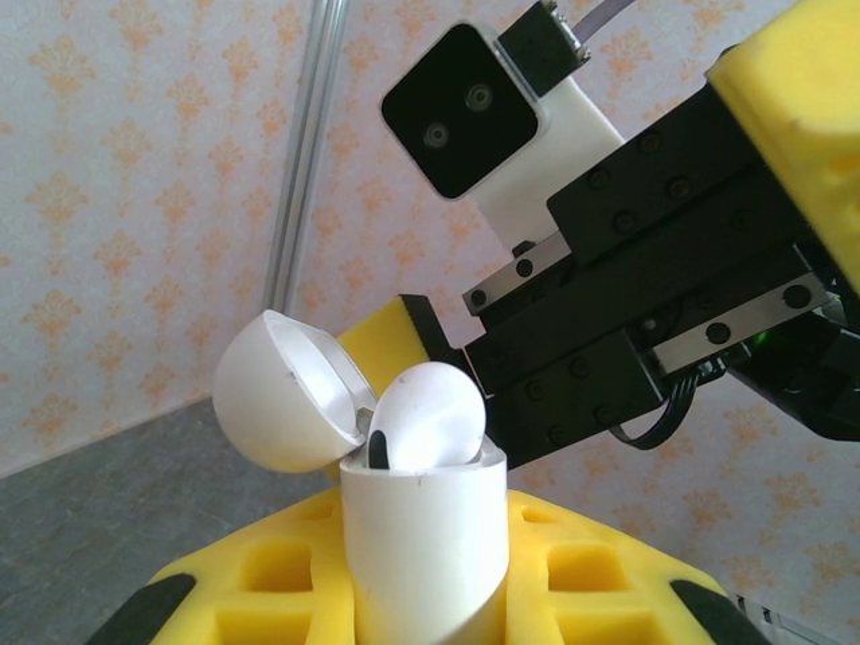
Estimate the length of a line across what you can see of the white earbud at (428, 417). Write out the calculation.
True size ≈ 1.4 cm
Edge pixels: (374, 417), (484, 417)
Size in the image = 484 - 374 = 110 px
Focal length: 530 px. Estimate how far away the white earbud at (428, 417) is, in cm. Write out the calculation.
Depth = focal length · true size / size in the image = 530 · 1.4 / 110 = 6.7 cm
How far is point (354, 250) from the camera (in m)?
0.809
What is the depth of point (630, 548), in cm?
6.7
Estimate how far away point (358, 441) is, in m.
0.066
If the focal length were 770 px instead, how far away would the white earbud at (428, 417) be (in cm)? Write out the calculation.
Depth = focal length · true size / size in the image = 770 · 1.4 / 110 = 9.8 cm
